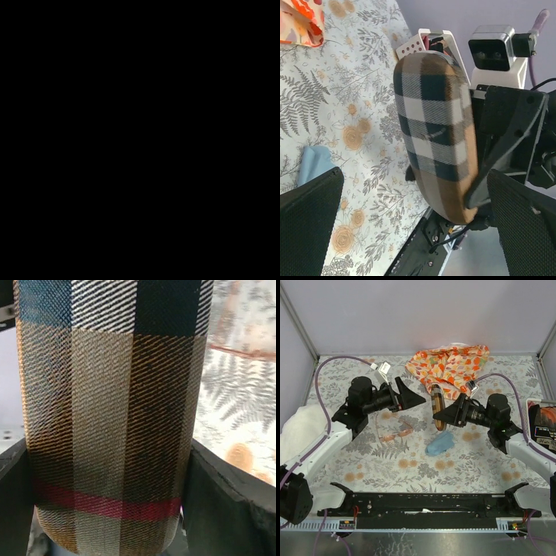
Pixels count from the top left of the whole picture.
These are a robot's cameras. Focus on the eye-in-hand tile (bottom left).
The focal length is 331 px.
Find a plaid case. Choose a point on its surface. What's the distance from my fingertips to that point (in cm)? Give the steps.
Where the fingertips would meet: pixel (109, 437), depth ~ 14.9 cm
Plaid case: pixel (113, 362), depth ~ 9.7 cm
Forward = object depth - fingertip depth = 9.7 - 14.9 = -5.2 cm
Right of the fingertips ~ 0.2 cm
Down from the fingertips ~ -2.8 cm
Distance = sqrt(forward**2 + right**2 + down**2) = sqrt((-5.2)**2 + 0.2**2 + (-2.8)**2) = 5.9 cm
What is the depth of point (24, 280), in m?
0.096
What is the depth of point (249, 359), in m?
0.388
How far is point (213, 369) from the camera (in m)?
0.442
